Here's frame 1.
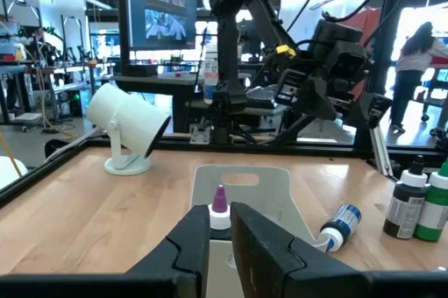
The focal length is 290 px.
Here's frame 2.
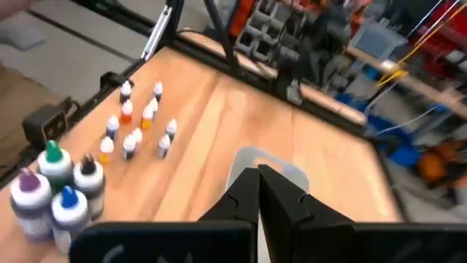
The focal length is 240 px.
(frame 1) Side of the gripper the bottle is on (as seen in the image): right
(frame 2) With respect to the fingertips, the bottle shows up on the left side of the frame.
